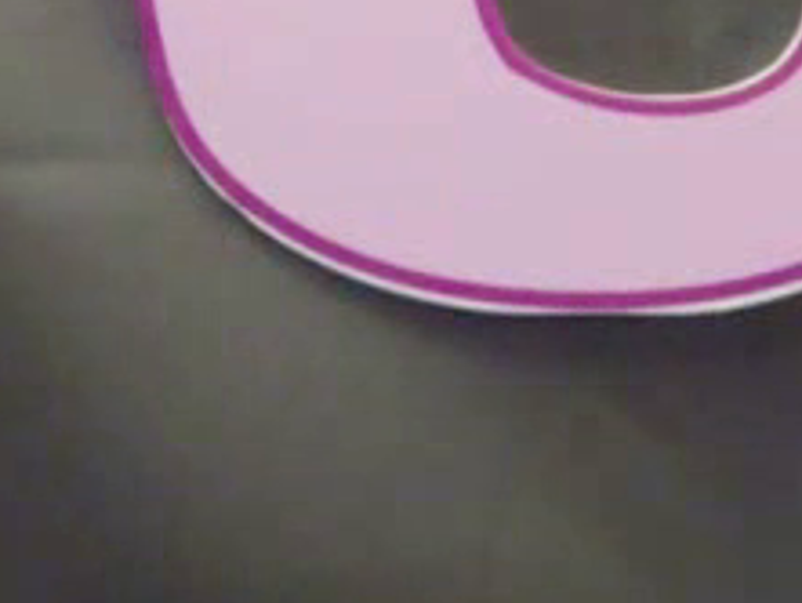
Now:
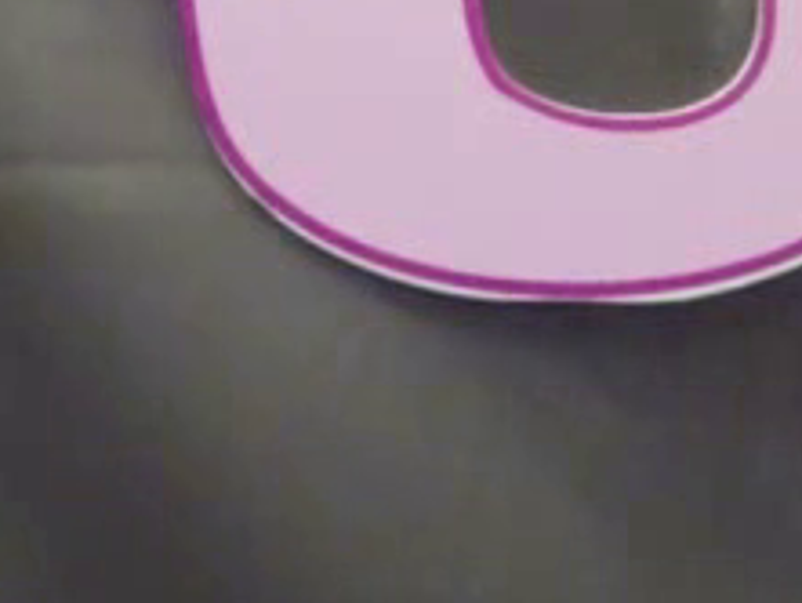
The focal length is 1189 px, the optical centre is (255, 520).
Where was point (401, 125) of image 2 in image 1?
[394, 109]
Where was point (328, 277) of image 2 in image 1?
[309, 287]
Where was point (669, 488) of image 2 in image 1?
[702, 521]
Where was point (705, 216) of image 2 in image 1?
[748, 209]
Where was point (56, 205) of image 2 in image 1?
out of view
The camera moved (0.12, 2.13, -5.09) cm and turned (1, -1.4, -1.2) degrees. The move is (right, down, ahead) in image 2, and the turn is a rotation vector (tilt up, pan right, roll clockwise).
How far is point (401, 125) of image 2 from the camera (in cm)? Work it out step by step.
Same point in image 1: (394, 109)
Lens distortion: too large to triangulate
Depth by eye ≈ 35.0 cm
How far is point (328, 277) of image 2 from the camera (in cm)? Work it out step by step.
Same point in image 1: (309, 287)
Lens distortion: too large to triangulate
Depth by eye ≈ 36.9 cm
